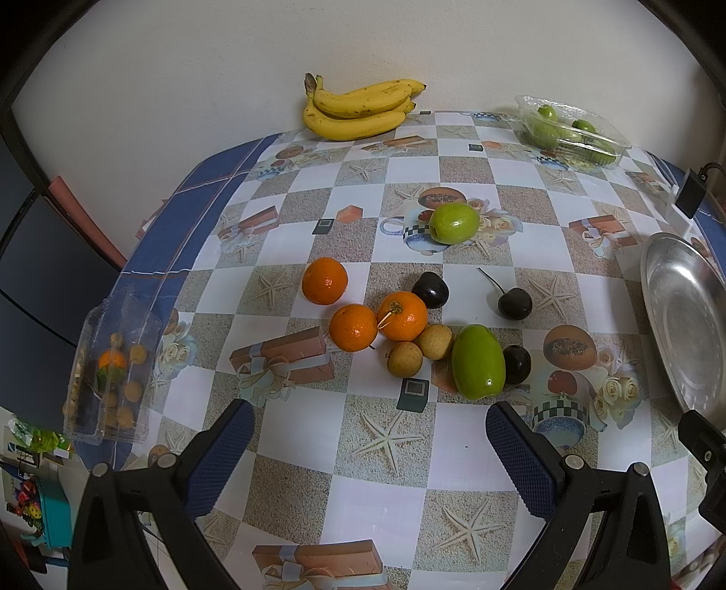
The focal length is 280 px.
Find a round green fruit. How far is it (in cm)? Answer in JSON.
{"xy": [454, 223], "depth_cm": 21.9}
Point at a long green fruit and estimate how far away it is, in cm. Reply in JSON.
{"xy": [478, 362], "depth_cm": 16.2}
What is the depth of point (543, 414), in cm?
16.1
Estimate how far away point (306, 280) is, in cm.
22.0
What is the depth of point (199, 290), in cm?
28.9
